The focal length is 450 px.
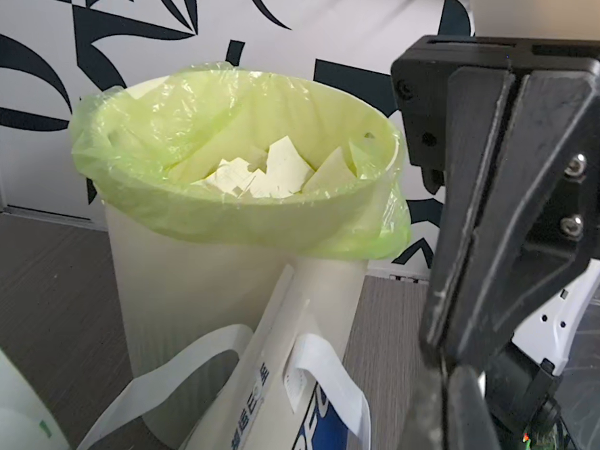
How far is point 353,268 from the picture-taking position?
44.4cm

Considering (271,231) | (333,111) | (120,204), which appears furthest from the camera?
(333,111)

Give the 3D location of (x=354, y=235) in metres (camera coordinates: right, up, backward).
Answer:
(0.049, -0.008, -0.400)

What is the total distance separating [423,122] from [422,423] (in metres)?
0.092

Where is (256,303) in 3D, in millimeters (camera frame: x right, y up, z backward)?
(-29, -56, -407)

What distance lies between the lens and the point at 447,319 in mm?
97

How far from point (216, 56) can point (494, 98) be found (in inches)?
24.78

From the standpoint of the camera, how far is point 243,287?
0.399m

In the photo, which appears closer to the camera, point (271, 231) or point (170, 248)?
point (271, 231)

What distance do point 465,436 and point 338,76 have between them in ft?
2.074

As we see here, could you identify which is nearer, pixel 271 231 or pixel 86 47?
pixel 271 231

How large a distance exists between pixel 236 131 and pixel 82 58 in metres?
0.305

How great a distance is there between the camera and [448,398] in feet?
0.279

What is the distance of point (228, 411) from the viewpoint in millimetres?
287

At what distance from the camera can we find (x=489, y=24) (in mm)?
142

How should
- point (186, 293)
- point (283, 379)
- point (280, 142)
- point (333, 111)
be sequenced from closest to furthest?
1. point (283, 379)
2. point (186, 293)
3. point (333, 111)
4. point (280, 142)

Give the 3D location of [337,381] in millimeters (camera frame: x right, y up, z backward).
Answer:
(33, -109, -371)

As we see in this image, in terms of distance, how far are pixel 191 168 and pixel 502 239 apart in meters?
0.477

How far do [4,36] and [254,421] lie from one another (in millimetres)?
681

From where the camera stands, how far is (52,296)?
2.329ft

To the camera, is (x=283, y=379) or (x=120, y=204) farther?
(x=120, y=204)

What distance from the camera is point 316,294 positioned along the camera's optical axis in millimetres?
407

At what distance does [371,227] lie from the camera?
408 mm
